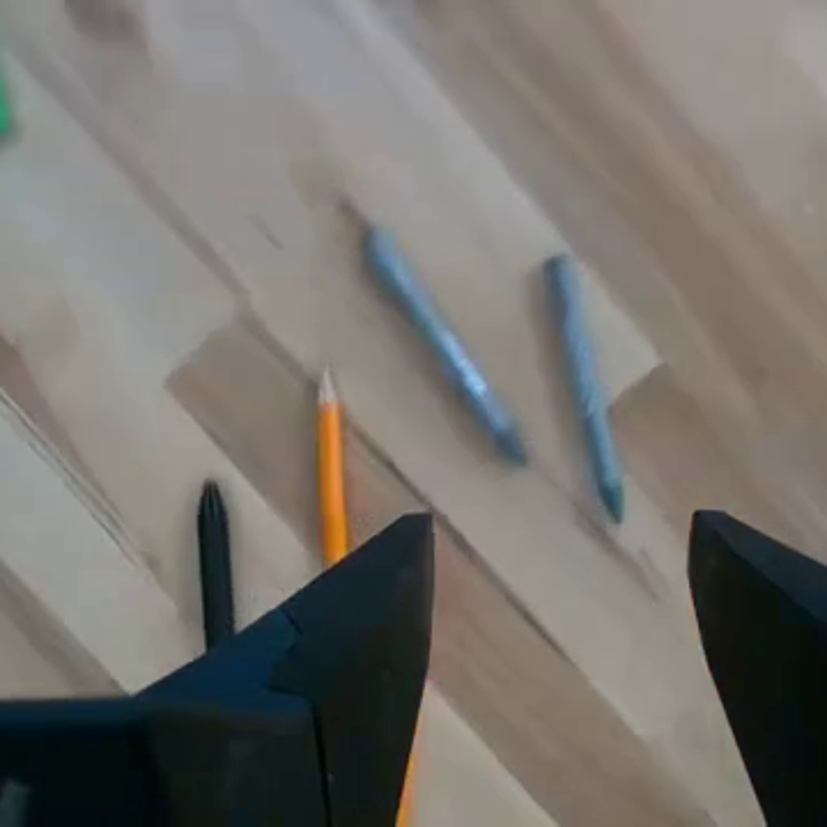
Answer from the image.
Q1. The grey crayon at 382,253: still ahead of the fingertips after they advance 0.1 m in the direction they face?
a) Yes
b) No
A1. a

Q2. Calculate the gripper-frame translation, excluding approach, that aligns the gripper with the grey crayon at 382,253.
a) left: 0.05 m; up: 0.02 m
b) right: 0.05 m; up: 0.02 m
c) right: 0.05 m; down: 0.02 m
d) left: 0.05 m; down: 0.02 m
A2. a

Q3. What lateral offset do the fingertips have to make up to be aligned with the orange pencil at 331,414?
a) left: 0.07 m
b) right: 0.07 m
A3. a

